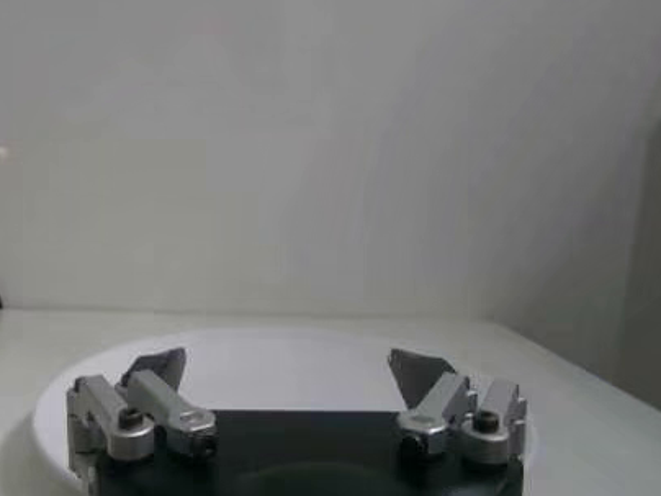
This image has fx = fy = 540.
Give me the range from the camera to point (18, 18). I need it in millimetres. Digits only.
623
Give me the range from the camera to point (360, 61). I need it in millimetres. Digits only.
694
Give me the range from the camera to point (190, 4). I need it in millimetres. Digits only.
651
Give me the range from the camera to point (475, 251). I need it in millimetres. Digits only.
753
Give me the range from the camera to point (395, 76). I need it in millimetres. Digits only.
703
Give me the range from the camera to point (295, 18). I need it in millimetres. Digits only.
673
